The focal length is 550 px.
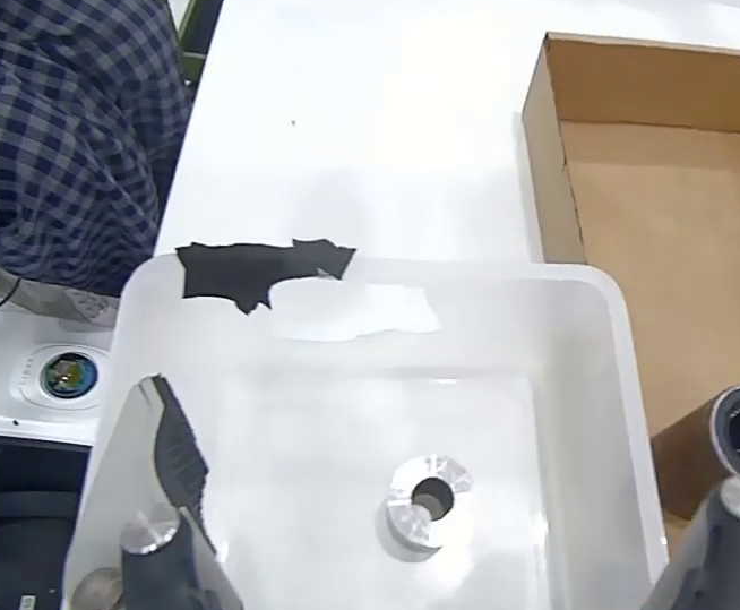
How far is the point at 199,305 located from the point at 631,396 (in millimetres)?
181

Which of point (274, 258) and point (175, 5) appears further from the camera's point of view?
point (175, 5)

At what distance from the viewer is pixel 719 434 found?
0.678 ft

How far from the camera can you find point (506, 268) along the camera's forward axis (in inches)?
8.58

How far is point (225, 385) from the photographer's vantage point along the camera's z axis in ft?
0.979

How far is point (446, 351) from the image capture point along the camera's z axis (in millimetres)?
282

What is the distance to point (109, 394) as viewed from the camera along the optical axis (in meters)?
0.202

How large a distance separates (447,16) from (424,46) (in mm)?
43

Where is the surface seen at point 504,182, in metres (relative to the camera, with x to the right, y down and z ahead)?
(0.089, -0.083, 0.364)

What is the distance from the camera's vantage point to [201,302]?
0.795ft

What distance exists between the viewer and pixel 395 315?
9.85 inches

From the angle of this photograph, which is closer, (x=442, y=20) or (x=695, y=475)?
(x=695, y=475)

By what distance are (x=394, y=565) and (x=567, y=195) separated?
211 millimetres

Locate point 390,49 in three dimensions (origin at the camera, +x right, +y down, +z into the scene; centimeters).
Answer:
(1.4, -19.5, 42.6)

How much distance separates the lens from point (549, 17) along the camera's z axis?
44.3 cm

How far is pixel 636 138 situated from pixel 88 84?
1.667ft

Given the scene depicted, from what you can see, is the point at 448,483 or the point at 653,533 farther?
the point at 448,483
